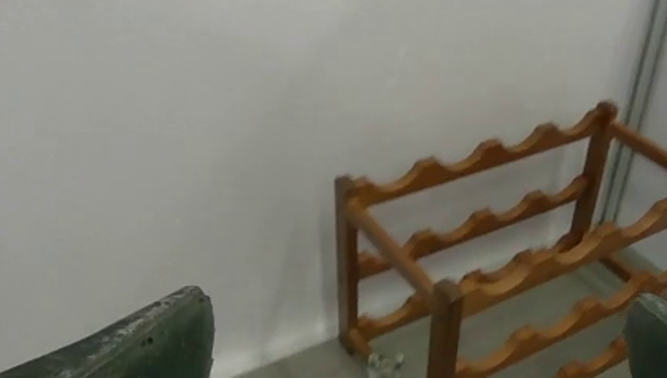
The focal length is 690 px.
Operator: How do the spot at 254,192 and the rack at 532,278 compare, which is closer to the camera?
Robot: rack at 532,278
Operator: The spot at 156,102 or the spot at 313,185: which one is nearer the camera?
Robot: spot at 156,102
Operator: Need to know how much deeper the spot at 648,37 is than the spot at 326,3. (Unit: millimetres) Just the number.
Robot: 242
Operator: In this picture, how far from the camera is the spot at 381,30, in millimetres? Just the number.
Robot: 777
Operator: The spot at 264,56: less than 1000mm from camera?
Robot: Yes
